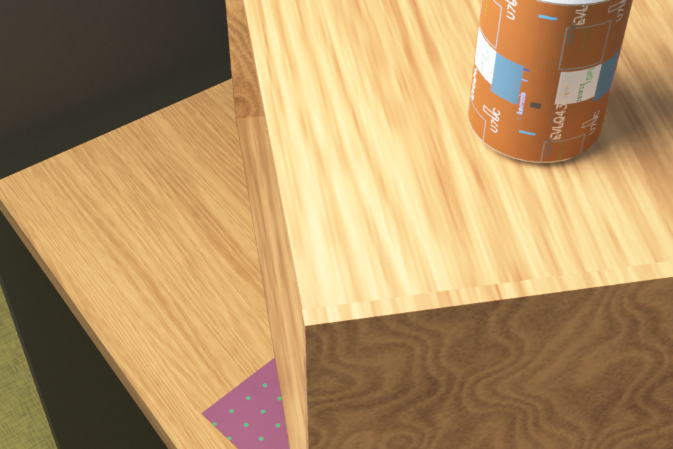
Checking: how far is point (569,312) from my camera right now (centimeters)? A rough figure will do. Answer: 54 cm
Need the farther of point (221,32) and point (523,62) from the camera. Answer: Point (221,32)
Can you see whether point (266,158) or point (537,22) is farther from the camera? Answer: Point (266,158)
Say the depth of point (284,232). (Unit: centimeters) A rough figure will do. Answer: 93 cm
Depth of point (68,135) from the viewer (centimeters)? A rough figure will do. Answer: 105 cm
